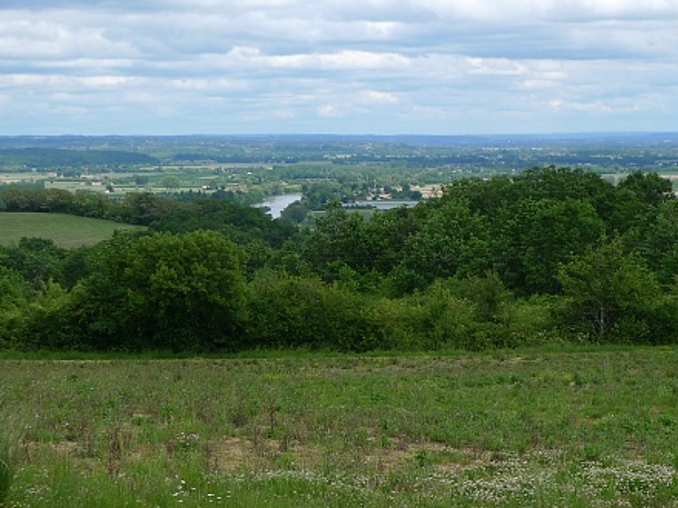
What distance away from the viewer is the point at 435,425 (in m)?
19.5

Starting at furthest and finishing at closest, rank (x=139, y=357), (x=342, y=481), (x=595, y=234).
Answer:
1. (x=595, y=234)
2. (x=139, y=357)
3. (x=342, y=481)

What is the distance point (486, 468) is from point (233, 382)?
13441mm

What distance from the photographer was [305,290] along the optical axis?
4736 cm

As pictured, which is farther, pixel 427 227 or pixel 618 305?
pixel 427 227

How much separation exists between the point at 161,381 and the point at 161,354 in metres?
18.0

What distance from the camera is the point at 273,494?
12.9 metres

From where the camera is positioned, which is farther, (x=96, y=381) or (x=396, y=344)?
(x=396, y=344)

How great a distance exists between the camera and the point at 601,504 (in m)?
12.8

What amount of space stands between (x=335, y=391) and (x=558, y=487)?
43.3 feet

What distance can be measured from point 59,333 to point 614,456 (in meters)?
34.0

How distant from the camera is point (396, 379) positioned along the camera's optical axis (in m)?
30.1

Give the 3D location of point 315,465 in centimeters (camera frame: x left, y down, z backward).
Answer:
(33, 291, -1519)

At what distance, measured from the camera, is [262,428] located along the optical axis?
19.2 m

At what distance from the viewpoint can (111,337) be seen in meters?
46.3

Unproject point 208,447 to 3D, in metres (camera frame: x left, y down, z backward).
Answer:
(1.93, 2.88, -16.50)

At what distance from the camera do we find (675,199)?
79.1 metres

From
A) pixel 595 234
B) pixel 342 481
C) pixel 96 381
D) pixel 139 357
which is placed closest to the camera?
pixel 342 481

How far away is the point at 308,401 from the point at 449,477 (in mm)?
9650

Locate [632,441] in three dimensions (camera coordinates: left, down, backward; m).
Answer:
(-4.85, 3.09, -18.13)

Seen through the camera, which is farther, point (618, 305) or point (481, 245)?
point (481, 245)

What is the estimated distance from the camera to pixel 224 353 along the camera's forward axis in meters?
45.7

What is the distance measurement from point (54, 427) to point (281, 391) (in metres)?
8.25
